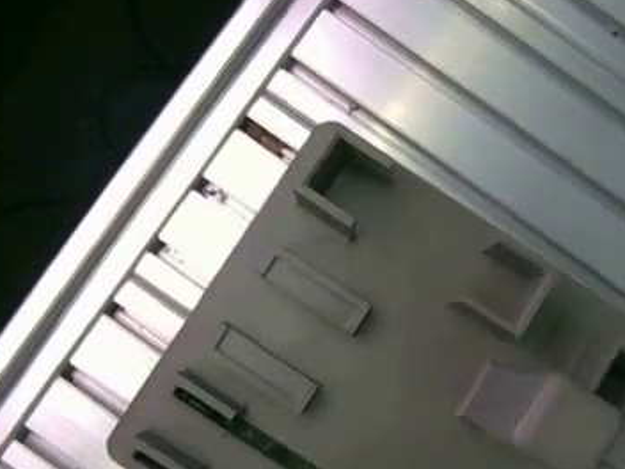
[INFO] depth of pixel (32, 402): 0.370 metres
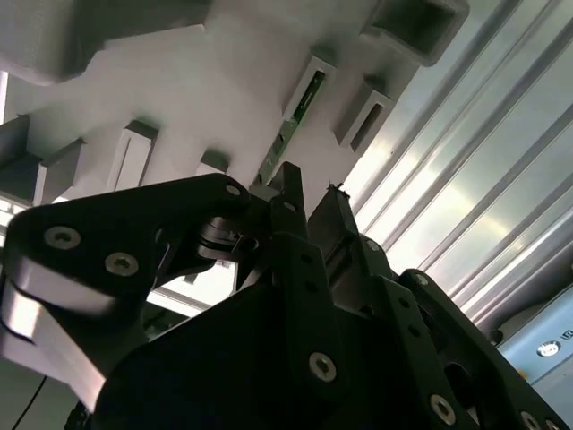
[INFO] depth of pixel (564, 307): 0.255 metres
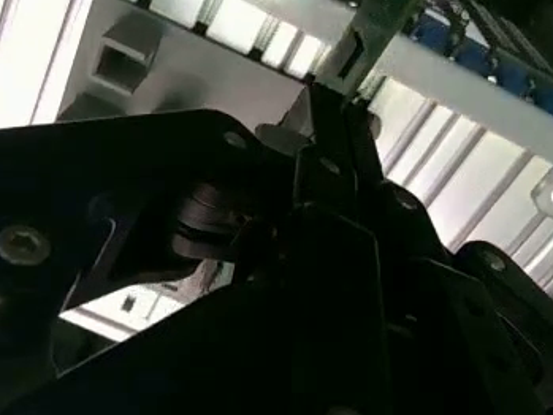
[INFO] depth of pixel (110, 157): 0.093 metres
